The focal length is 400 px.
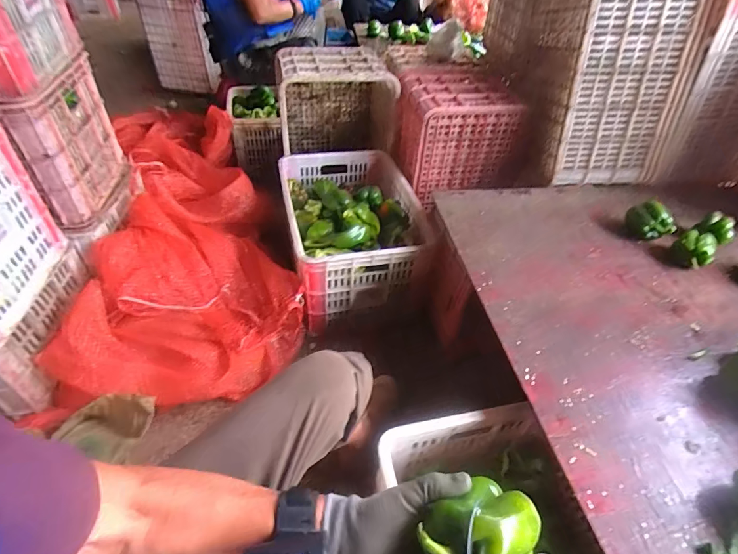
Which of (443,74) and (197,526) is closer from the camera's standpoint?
(197,526)

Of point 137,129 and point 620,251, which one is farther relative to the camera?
point 137,129

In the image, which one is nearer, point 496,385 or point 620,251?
point 620,251

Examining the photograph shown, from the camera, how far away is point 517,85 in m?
1.332

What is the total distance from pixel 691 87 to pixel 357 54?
3.088ft

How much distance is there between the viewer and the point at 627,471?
1.819 ft

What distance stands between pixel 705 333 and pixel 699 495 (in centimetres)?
33.7

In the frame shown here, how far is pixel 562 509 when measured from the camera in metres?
0.699

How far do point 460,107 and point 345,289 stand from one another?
0.595 metres

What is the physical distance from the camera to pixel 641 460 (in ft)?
1.860

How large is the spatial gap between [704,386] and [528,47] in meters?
1.024

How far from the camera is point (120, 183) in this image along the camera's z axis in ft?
3.827

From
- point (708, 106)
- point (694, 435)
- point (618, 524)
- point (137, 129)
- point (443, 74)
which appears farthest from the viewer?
point (137, 129)

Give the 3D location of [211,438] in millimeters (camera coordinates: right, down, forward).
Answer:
(-181, 185, 463)

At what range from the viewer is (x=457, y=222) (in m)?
0.964

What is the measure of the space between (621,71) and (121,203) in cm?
133.7

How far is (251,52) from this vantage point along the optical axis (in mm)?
1869

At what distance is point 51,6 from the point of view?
91.2 cm

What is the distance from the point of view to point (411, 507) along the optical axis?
36.4cm

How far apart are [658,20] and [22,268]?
1.455 meters

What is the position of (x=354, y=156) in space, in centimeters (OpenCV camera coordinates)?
(-5.0, -40.9, 136.8)

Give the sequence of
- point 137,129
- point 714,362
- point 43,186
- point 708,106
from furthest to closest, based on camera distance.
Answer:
1. point 137,129
2. point 708,106
3. point 43,186
4. point 714,362

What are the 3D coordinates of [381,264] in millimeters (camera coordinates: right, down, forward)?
(32, -32, 998)
